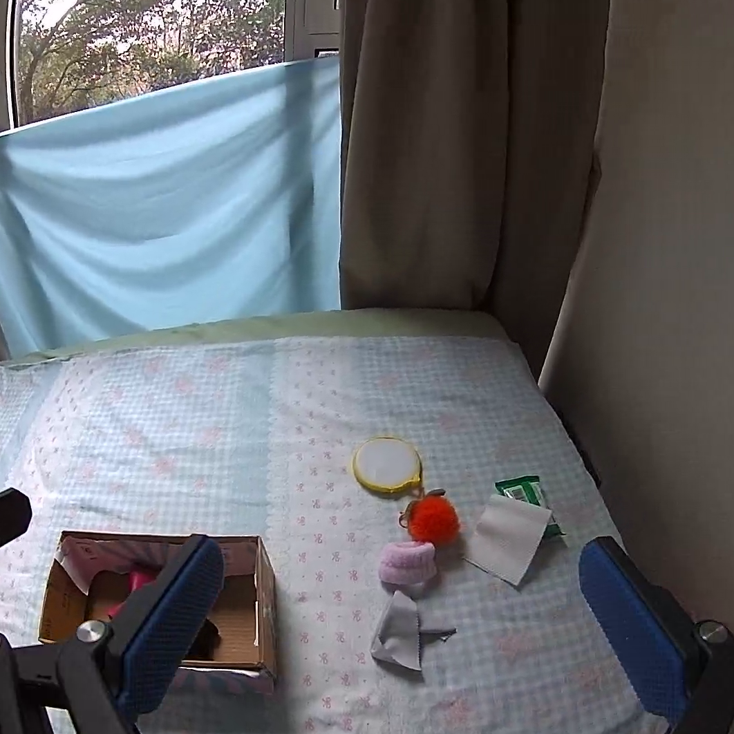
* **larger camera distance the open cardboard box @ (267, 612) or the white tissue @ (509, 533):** The white tissue.
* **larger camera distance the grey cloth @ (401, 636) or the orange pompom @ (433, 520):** The orange pompom.
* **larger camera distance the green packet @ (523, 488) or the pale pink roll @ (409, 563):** The green packet.
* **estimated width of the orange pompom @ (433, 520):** 7.2 cm.
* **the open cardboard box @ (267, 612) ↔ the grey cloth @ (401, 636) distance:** 16.7 cm.
